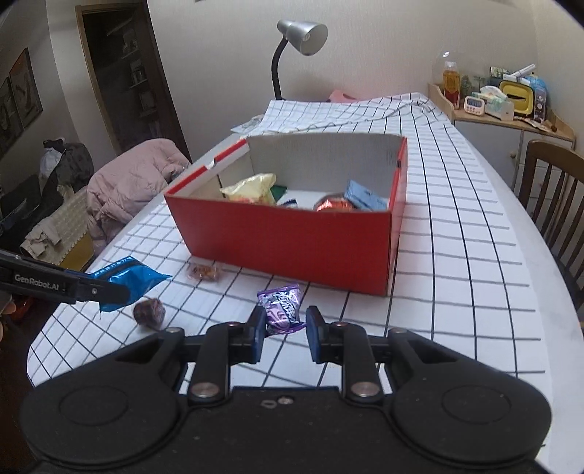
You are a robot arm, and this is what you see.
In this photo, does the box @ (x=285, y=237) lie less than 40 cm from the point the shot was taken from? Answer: yep
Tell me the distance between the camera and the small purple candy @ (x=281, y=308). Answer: Around 15.0 cm.
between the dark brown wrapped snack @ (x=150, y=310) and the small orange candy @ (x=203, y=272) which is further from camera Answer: It would be the small orange candy.
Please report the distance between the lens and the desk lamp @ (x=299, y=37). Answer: Maybe 70.6 cm.
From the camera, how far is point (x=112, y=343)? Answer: 28.5 cm.
